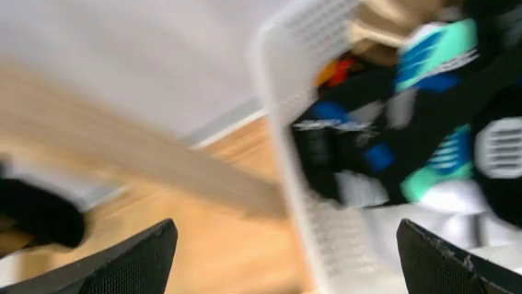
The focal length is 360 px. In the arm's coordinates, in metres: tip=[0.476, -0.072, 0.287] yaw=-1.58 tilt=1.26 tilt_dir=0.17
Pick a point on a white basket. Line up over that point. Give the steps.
White basket: pixel (304, 175)
Spot straight below the gripper: (413, 275)
Offset right in the image ~ -0.077 m
Offset up in the image ~ 0.092 m
Image right, in the arm's axes = (cos(yaw), sin(yaw)) = (cos(-1.58), sin(-1.58)) = (-0.009, -1.000)
Image up, in the arm's axes = (-sin(yaw), cos(yaw)) = (1.000, -0.009)
Move = offset right * image right + offset up * image up = -0.077 * (-0.009, -1.000) + 0.092 * (1.000, -0.009) = (0.093, 0.076) m
New position = tip + move = (0.476, -0.072) + (0.093, 0.076) = (0.569, 0.004) m
Distance to move = sqrt(0.093**2 + 0.076**2) = 0.120 m
Lined up before the move (within 0.02 m)? 0.120 >= 0.02, so no
